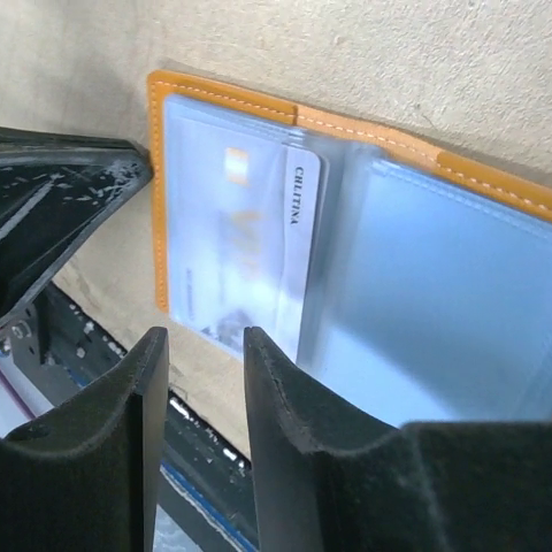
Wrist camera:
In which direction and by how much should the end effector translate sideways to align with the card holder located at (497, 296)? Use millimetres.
Right by 70 mm
